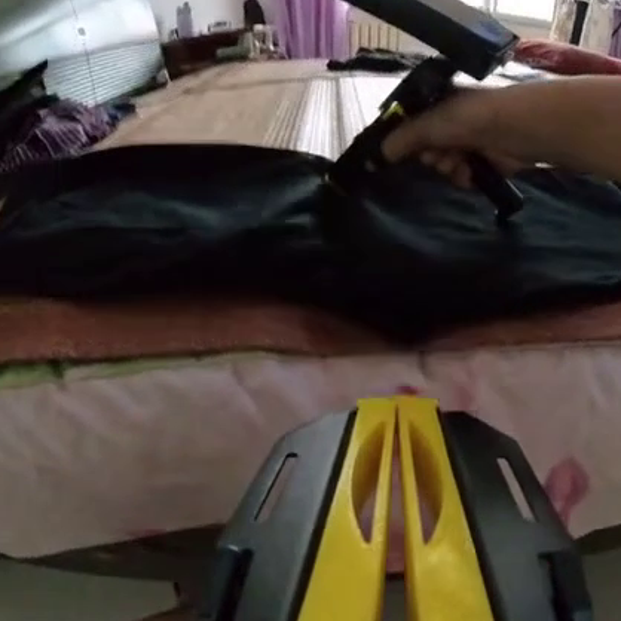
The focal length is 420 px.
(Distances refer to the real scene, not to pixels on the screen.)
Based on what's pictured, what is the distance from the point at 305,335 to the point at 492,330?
19.3 cm

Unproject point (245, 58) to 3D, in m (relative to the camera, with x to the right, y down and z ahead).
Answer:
(-0.642, -2.261, 3.531)

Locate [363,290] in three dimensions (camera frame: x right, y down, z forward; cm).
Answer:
(5.4, -2.2, 44.0)

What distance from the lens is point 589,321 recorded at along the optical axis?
0.409m

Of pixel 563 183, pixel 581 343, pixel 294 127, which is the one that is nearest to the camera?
pixel 581 343

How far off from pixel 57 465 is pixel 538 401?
1.732 feet

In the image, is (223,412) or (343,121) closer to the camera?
(223,412)

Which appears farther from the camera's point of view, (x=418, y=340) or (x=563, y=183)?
(x=563, y=183)

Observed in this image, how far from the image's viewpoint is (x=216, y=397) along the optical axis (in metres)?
0.405

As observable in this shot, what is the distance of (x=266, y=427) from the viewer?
0.401m

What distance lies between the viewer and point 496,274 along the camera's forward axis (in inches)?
18.22

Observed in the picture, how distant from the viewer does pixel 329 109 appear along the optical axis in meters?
1.301

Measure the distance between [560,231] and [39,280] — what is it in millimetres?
747

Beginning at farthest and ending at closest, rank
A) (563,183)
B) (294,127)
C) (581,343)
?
(294,127) > (563,183) > (581,343)

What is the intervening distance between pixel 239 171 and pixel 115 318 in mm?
405

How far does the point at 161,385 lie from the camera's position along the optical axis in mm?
412

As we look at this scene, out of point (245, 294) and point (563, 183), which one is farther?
point (563, 183)

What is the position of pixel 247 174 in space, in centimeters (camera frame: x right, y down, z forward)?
(-11.8, -24.7, 76.4)

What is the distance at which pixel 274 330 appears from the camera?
432mm

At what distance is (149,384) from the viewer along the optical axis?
0.414 m

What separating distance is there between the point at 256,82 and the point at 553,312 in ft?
6.461

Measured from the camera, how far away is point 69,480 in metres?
0.419

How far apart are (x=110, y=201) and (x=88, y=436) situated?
1.277 feet
